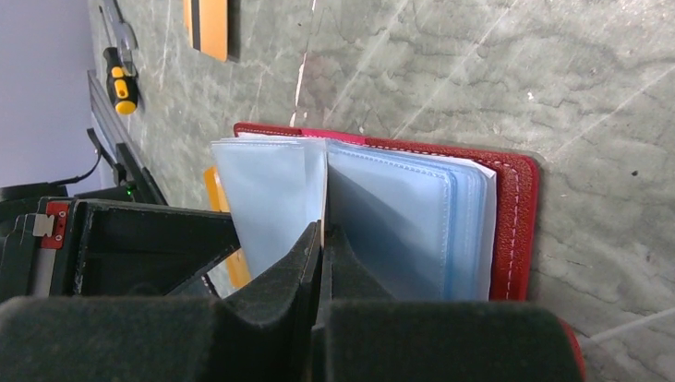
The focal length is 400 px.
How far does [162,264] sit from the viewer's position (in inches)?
8.00

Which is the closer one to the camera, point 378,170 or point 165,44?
point 378,170

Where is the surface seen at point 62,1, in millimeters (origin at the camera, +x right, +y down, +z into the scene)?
(-377, -260, 540)

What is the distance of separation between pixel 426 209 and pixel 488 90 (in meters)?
0.038

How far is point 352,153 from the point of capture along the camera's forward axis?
0.143 metres

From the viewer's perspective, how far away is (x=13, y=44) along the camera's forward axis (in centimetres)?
53.8

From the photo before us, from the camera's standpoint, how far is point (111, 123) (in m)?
0.551

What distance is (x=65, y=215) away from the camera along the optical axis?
0.172 metres

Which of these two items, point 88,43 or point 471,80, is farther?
point 88,43

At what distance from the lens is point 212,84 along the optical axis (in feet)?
0.814

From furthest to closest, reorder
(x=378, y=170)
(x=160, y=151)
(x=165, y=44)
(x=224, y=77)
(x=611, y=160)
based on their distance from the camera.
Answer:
1. (x=160, y=151)
2. (x=165, y=44)
3. (x=224, y=77)
4. (x=378, y=170)
5. (x=611, y=160)

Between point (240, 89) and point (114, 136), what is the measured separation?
0.413 m

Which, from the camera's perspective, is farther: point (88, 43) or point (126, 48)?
point (88, 43)

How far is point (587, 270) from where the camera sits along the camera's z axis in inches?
3.71

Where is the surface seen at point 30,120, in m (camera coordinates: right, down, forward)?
(-0.465, -0.107, 0.604)

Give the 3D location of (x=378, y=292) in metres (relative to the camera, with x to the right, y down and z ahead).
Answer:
(0.008, 0.021, 0.084)

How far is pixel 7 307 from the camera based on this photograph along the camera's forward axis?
34mm

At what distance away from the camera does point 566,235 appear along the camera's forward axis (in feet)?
0.317

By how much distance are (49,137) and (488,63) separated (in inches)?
28.75

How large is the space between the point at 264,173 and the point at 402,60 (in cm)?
8.6

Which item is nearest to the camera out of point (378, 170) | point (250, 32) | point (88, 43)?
point (378, 170)

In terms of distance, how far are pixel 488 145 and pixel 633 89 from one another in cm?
3.5
